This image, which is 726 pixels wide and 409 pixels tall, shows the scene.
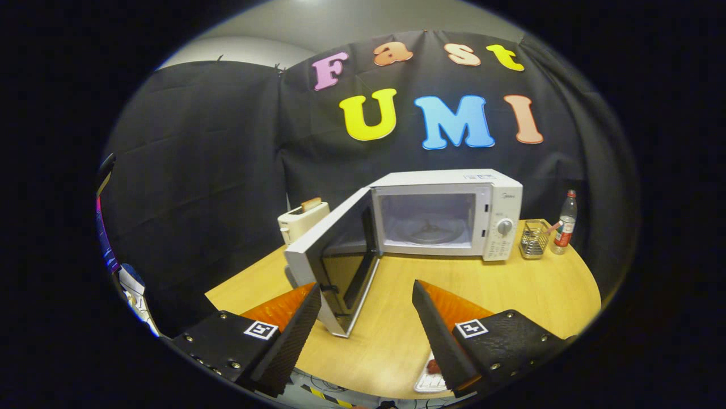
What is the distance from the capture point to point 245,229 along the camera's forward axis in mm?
817

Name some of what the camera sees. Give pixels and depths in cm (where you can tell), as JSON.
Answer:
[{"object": "small white tray", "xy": [426, 383]}, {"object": "glass turntable", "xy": [429, 230]}, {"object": "microwave door", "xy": [332, 258]}, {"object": "toaster", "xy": [302, 220], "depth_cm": 59.2}, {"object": "worktop", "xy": [510, 295], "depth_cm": 26.7}, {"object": "bottle", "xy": [565, 222]}]

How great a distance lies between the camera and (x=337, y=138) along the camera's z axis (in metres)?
0.914

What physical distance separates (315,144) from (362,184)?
387 mm

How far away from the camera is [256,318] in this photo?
0.075 metres

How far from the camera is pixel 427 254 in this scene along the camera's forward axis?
1.648 ft

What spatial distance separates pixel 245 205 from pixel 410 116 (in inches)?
38.16

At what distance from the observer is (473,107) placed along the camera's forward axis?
0.610 m

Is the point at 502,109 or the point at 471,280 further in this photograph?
the point at 502,109

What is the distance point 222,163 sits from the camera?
26.87 inches

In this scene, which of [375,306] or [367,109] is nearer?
[375,306]

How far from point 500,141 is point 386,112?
565 millimetres

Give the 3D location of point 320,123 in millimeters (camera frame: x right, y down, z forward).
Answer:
(-270, -572, 917)

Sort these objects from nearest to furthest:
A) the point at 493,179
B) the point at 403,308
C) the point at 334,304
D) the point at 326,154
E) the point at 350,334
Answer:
the point at 334,304, the point at 350,334, the point at 403,308, the point at 493,179, the point at 326,154

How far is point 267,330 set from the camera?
2.40 inches

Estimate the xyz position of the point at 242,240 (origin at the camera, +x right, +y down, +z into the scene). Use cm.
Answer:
(-65.5, 16.7, 79.7)

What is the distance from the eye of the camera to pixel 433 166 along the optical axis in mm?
795

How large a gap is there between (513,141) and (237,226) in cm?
141.1
